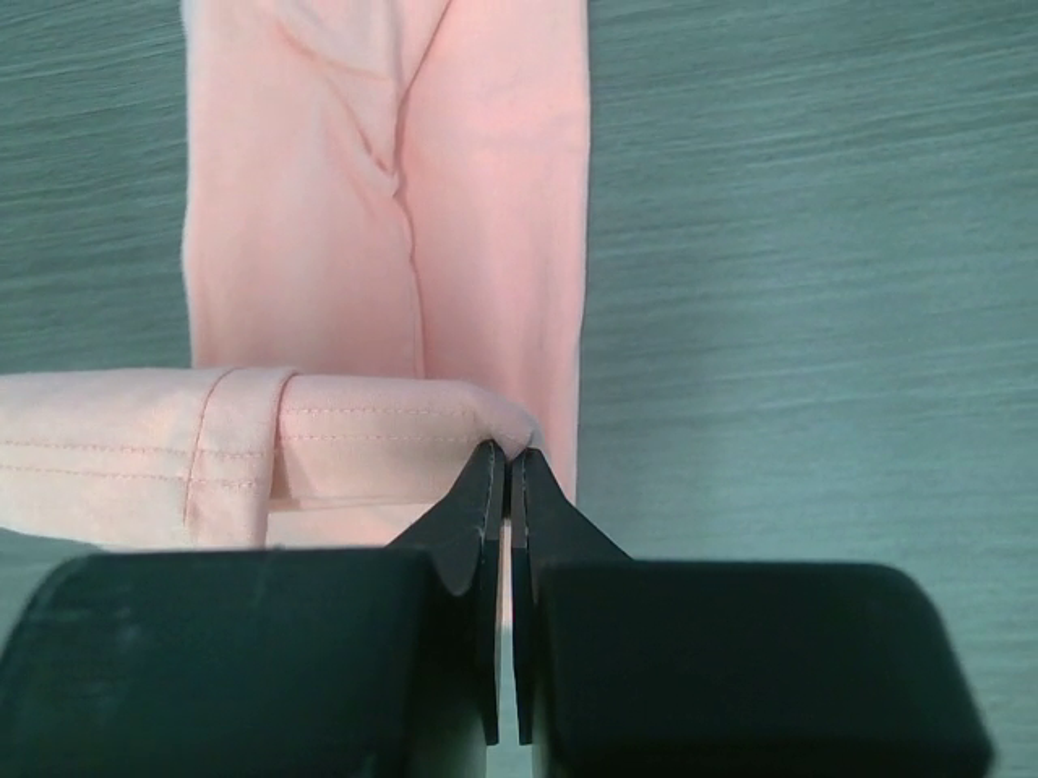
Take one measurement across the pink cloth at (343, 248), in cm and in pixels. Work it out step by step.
Actual size ≈ 19.8 cm
Endpoints: (185, 248), (584, 248)
Apparent size = 584 - 185 = 399 px
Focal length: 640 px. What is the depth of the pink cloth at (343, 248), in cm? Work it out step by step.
Depth = focal length * actual size / apparent size = 640 * 19.8 / 399 = 31.8 cm
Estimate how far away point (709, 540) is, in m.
0.283
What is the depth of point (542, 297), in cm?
29.4
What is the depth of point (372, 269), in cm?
30.7
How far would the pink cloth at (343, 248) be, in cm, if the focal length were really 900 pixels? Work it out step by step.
Depth = focal length * actual size / apparent size = 900 * 19.8 / 399 = 44.7 cm
